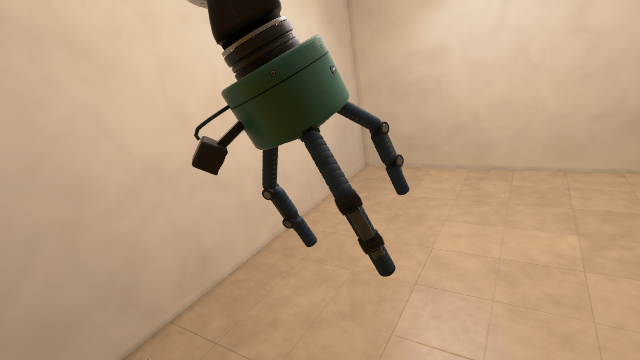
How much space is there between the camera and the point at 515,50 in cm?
325.9

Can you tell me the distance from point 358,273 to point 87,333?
5.317ft

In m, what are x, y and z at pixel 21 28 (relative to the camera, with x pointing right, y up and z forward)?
(-1.325, 0.673, 1.464)

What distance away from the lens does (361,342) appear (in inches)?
69.37

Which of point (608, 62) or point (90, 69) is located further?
point (608, 62)

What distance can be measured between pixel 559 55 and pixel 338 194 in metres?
3.81

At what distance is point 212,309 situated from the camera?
7.234 feet

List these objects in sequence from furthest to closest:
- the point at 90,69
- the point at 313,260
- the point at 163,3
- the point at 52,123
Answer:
the point at 313,260
the point at 163,3
the point at 90,69
the point at 52,123

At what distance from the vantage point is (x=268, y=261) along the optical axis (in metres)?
2.66

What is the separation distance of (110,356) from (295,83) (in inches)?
88.46

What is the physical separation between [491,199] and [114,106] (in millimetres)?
3065

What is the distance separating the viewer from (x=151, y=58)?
1.97 m

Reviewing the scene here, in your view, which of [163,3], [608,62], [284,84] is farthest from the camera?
[608,62]

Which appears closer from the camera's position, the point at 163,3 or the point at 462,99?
the point at 163,3

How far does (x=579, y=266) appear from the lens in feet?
6.74

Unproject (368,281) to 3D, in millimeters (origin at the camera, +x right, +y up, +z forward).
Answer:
(328, -687, 2231)

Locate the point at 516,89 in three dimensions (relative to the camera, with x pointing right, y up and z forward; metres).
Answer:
(2.009, 0.925, 3.371)

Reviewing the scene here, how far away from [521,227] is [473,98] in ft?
5.38

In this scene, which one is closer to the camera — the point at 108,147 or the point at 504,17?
the point at 108,147

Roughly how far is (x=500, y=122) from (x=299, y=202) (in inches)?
91.46

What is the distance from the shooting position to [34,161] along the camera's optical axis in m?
1.52

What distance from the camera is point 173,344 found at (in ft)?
6.42

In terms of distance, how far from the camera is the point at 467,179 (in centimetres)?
360.7
